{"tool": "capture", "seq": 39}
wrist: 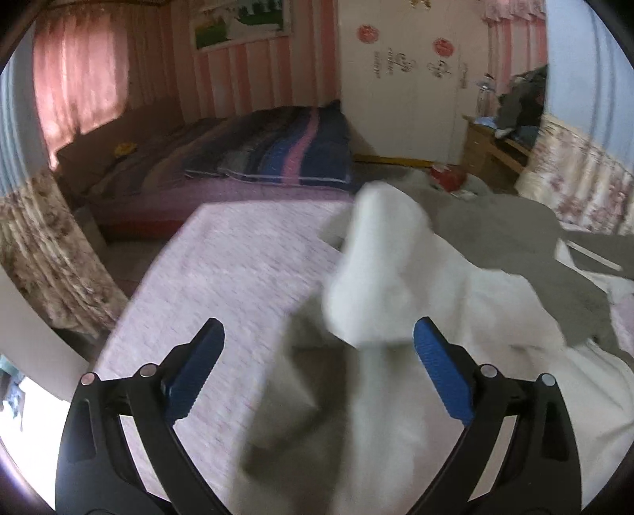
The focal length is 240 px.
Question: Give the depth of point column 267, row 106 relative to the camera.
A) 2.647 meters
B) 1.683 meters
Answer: A

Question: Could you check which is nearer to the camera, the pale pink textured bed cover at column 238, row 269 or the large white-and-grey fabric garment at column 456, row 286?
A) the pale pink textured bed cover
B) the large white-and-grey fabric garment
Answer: B

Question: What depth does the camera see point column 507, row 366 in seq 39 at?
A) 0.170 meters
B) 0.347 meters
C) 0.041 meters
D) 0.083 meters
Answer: A

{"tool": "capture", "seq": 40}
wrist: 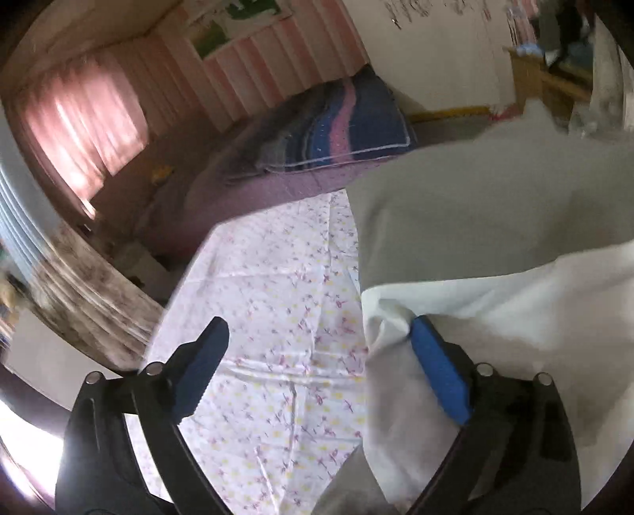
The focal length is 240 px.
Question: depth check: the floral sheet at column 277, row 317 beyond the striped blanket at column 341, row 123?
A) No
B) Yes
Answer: A

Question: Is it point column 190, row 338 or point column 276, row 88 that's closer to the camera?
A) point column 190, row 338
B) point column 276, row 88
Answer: A

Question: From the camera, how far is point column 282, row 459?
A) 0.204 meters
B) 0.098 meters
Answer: B

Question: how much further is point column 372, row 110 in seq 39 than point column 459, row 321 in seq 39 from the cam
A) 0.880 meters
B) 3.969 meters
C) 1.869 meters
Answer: C

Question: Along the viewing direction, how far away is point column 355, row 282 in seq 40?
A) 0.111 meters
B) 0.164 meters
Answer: B

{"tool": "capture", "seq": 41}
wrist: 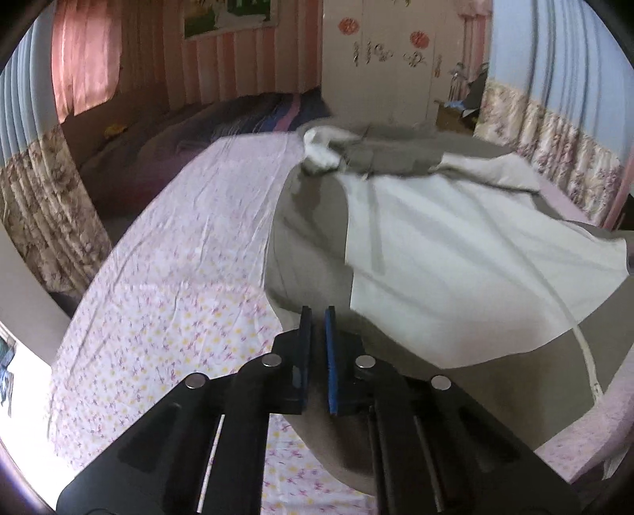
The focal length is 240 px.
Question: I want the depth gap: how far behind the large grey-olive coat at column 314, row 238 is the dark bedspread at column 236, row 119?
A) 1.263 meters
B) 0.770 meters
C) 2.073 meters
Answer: A

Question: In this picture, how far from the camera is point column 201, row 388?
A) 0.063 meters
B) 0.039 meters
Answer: A

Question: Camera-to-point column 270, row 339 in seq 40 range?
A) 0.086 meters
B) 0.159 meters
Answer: B

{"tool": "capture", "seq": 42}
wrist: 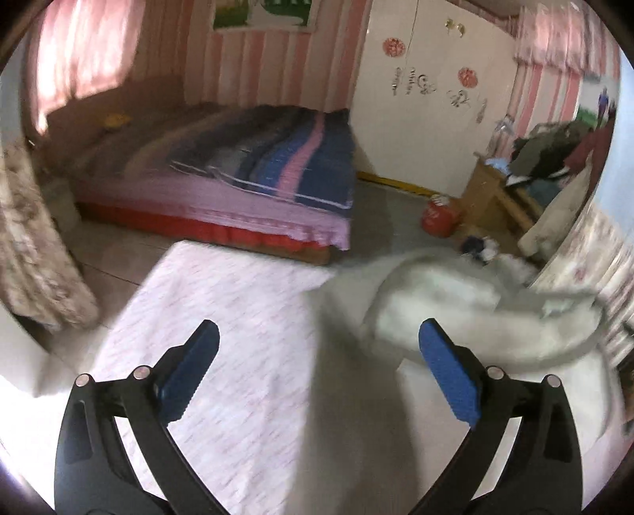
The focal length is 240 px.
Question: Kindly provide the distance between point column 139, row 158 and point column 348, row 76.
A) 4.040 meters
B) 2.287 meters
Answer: B

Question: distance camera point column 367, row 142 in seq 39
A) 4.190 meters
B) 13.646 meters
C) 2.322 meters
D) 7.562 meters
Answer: C

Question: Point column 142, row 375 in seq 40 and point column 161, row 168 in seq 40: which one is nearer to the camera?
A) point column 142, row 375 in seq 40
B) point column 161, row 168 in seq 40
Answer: A

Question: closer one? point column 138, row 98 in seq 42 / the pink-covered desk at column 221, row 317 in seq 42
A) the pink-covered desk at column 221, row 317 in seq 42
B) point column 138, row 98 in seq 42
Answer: A

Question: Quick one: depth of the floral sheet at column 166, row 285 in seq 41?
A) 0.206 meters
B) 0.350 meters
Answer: A

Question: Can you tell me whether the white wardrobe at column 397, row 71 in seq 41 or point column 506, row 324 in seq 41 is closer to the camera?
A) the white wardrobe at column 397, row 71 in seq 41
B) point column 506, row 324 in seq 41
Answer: B

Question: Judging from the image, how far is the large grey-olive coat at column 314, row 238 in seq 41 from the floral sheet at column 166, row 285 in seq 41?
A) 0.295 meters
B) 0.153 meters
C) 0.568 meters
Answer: B

